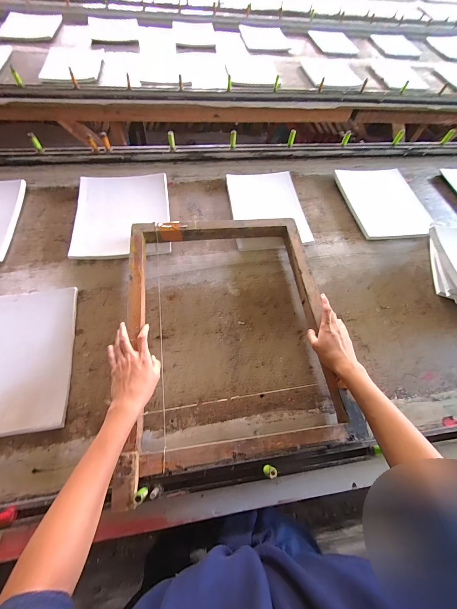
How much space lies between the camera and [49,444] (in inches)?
16.34

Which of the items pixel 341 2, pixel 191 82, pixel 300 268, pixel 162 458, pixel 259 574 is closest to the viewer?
pixel 259 574

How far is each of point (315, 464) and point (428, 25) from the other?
8.626 ft

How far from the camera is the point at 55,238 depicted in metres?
0.617

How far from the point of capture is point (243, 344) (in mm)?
526

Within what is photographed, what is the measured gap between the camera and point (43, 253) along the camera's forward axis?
0.595 metres

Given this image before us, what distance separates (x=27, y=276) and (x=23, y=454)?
364mm

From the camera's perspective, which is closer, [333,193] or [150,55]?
[333,193]

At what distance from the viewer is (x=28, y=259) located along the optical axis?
58.3 centimetres

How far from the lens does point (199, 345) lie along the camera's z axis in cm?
51.7

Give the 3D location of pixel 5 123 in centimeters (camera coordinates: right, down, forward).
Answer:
(-89.6, -72.6, 100.0)

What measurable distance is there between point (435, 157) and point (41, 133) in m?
1.551

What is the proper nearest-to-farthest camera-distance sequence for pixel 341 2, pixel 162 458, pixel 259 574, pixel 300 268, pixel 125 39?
pixel 259 574 < pixel 162 458 < pixel 300 268 < pixel 125 39 < pixel 341 2

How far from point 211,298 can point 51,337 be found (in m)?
0.329

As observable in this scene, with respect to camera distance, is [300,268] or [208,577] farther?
[300,268]

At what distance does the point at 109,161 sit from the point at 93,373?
0.637 m

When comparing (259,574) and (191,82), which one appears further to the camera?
(191,82)

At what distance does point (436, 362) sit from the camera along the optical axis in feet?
1.795

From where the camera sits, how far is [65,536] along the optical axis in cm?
26.5

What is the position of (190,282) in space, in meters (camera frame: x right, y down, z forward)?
(-0.090, -0.053, 0.587)

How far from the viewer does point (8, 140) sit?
3.377ft

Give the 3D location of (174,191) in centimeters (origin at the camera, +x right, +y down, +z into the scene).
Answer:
(-15.5, -32.5, 72.0)

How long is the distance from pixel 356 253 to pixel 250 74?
105.6 cm
